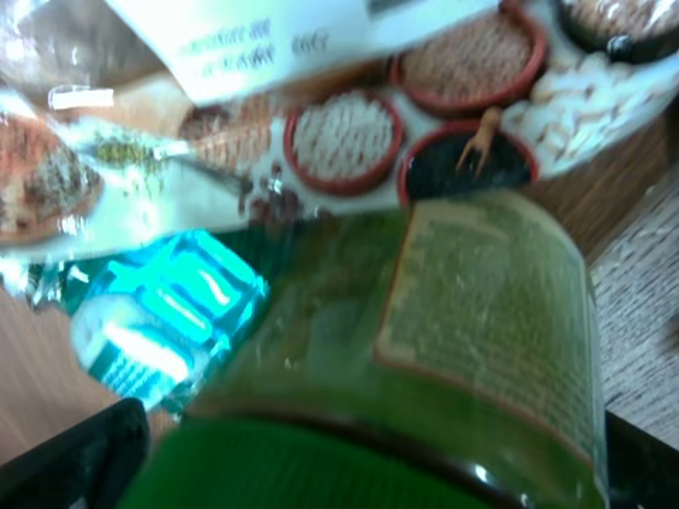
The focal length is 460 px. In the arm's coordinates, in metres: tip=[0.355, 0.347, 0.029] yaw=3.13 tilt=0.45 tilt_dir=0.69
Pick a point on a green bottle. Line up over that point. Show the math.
Green bottle: pixel (477, 325)
Where the gripper would land: (406, 299)
Offset right in the picture ~ 0.018 m
Offset up in the picture ~ 0.038 m (as if seen from straight overhead; perspective puts the point's pixel below the landing spot)
Picture right, in the arm's axes = (cos(yaw), sin(yaw)) = (cos(3.13), sin(3.13)) = (-1.000, 0.012)
Picture up, in the arm's axes = (-sin(yaw), cos(yaw)) = (-0.012, -1.000)
Move = offset right * picture right + offset up * picture up = 0.018 * (-1.000, 0.012) + 0.038 * (-0.012, -1.000) = (-0.018, -0.038) m
Goal = tip + move = (0.355, 0.347) + (-0.018, -0.038) = (0.337, 0.309) m
Length of the move = sqrt((-0.018)**2 + (-0.038)**2) = 0.042 m
Lined up to begin with (within 0.02 m)? 0.042 >= 0.02, so no
